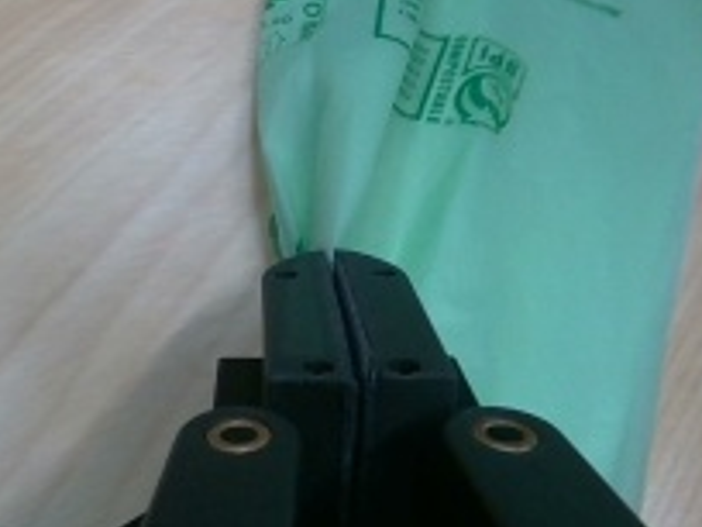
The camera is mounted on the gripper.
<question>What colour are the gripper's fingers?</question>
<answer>The gripper's fingers are black.</answer>
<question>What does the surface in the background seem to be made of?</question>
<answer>It seems to be made of pale wood or a wood-look laminate.</answer>
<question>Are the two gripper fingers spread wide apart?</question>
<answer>No, the two fingers are nearly touching each other.</answer>
<question>Find the distance between point (1, 432) and the green printed bag at pixel (493, 170). Tell me briefly.</question>
<answer>I get 8.4 centimetres.</answer>
